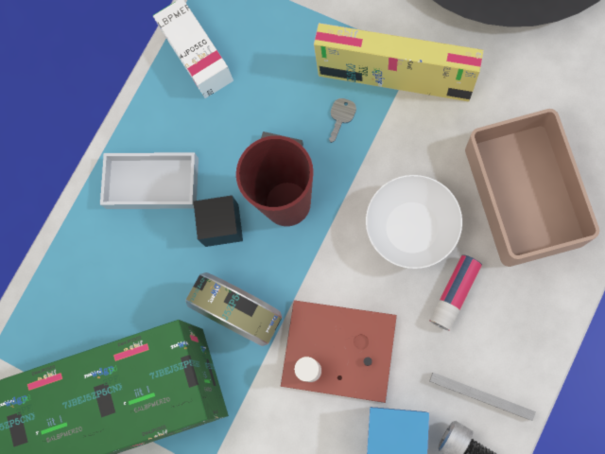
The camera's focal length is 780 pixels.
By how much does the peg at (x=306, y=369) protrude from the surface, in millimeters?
46

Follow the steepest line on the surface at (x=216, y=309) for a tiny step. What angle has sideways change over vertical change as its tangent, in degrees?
82

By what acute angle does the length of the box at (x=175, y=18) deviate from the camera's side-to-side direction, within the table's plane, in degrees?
58

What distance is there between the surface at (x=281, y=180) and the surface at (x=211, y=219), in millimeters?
81

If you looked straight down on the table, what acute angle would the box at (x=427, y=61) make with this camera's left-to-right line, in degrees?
12

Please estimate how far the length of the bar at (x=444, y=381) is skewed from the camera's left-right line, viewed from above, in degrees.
21

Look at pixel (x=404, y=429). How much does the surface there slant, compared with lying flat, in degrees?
0

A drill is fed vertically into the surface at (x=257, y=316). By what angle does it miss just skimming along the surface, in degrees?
49

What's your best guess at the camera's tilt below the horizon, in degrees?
77

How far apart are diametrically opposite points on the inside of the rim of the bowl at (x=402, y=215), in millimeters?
86

